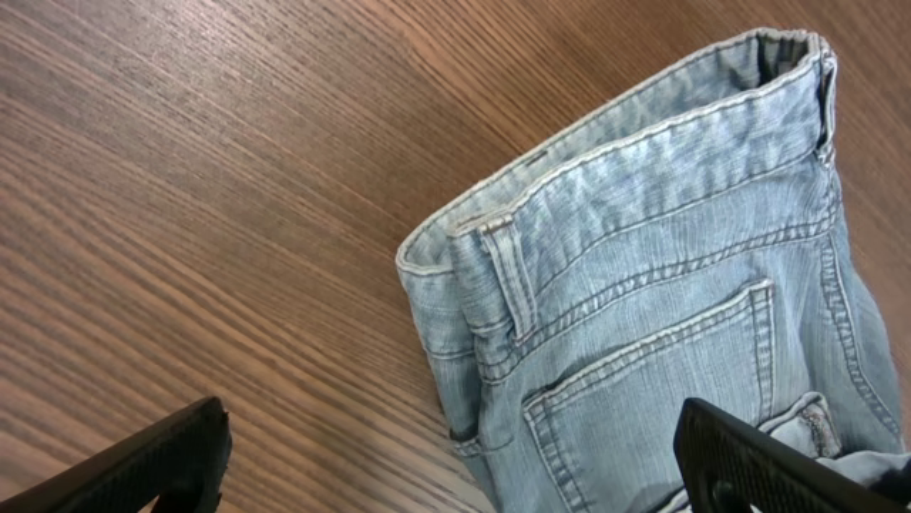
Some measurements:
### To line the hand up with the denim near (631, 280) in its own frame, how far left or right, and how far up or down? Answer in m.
The in-plane displacement from the gripper axis to the denim near (631, 280) amounts to 0.080 m to the right and 0.029 m down.

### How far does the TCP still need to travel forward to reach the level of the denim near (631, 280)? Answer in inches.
4.5 in forward.

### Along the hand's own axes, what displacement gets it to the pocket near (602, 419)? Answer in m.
It's 0.072 m to the right, 0.097 m down and 0.096 m forward in the gripper's frame.

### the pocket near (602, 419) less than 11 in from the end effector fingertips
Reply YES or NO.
YES

